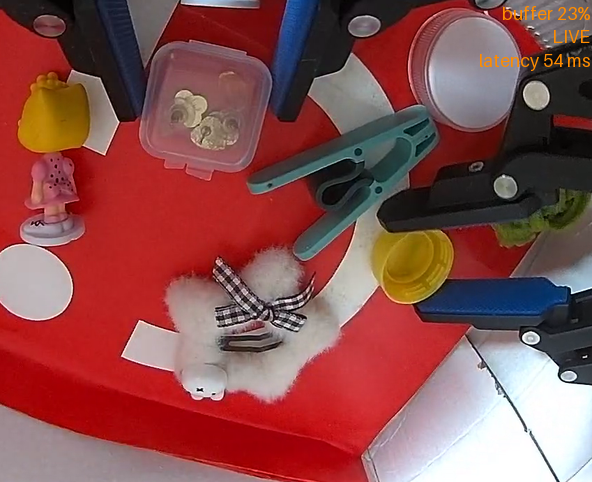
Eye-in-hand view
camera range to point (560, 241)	16.6cm.
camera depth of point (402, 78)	13.0cm.
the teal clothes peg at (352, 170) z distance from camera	12.7cm.
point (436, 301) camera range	15.4cm.
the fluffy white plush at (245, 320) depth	13.9cm.
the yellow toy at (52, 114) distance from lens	9.7cm.
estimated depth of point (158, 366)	16.0cm.
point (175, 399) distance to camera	16.8cm.
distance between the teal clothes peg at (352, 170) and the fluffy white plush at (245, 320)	5.9cm.
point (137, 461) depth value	13.9cm.
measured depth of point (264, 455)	17.3cm.
